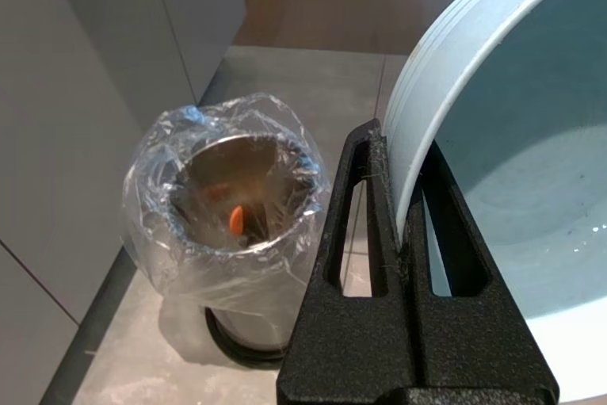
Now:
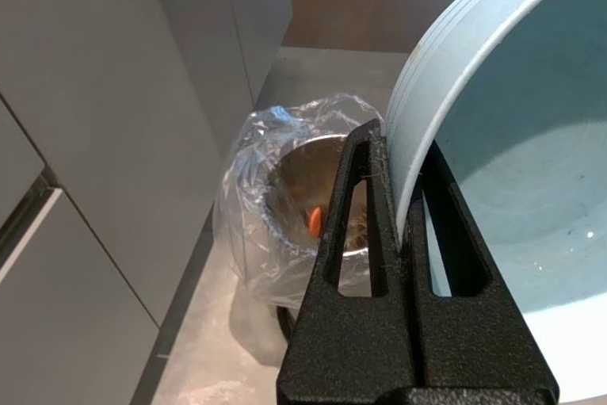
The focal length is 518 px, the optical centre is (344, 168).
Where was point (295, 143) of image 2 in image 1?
[207, 142]
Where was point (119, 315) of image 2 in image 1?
[25, 311]
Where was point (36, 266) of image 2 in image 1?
out of view
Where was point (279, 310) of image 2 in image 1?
[205, 308]
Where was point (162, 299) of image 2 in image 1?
[80, 295]
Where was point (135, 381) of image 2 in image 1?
[47, 377]
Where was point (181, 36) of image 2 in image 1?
[98, 37]
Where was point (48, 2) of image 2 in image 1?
out of view
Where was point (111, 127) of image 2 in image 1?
[8, 127]
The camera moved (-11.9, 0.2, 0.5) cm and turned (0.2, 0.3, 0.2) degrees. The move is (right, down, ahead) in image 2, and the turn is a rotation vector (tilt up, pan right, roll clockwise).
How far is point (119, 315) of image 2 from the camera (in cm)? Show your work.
Match in image 1: (25, 311)
Lens distortion: small
With the camera's turn undone = (25, 311) rotated by (-0.2, -0.3, -0.2) degrees = (21, 315)
Disparity in x = 21 − 119 = -98 px
Pixels from centre = 21 − 344 = -323 px
Depth = (focal length × move right − pixels from centre × move ahead) ÷ disparity = (518 × (-11.9) − (-323) × 0.5) ÷ (-98) = (-6164.2 − (-161.5)) ÷ (-98) = -6002.7 ÷ (-98) = 61.3 cm
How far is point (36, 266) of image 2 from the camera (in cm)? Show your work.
Match in image 1: out of view, so can't triangulate
Estimated depth ≈ 46.3 cm
